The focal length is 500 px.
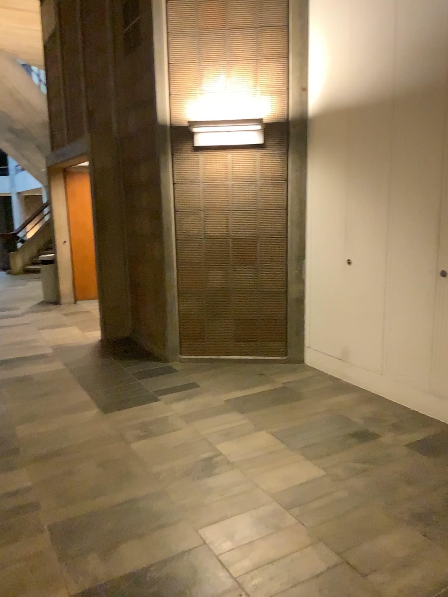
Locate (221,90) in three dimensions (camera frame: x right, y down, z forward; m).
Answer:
(-0.01, -1.75, 4.32)

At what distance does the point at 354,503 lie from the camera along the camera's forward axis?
8.12 feet

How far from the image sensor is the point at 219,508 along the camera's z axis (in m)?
2.46

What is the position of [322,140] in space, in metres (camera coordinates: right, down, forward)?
(0.83, -1.27, 4.14)

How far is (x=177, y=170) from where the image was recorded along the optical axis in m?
4.48

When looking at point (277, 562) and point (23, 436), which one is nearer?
point (277, 562)

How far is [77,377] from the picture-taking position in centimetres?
438

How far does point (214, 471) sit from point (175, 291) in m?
2.14

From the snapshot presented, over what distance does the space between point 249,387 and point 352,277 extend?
1.22 m

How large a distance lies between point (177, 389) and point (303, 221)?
6.03 feet

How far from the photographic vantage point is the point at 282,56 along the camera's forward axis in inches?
167

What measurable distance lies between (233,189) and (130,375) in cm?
191

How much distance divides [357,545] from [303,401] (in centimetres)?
164

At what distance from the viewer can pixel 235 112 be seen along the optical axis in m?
4.34

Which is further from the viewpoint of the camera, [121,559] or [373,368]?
[373,368]

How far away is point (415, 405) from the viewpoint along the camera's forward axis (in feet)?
11.5

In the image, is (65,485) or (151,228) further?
(151,228)

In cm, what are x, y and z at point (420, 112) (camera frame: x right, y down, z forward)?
(129, -118, 325)

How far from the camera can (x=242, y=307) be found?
4660mm

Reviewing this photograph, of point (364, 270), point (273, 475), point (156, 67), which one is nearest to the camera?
point (273, 475)

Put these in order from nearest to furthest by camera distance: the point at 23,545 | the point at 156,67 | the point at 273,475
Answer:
the point at 23,545, the point at 273,475, the point at 156,67

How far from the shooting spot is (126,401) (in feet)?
12.6

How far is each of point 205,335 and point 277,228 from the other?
1.23 meters
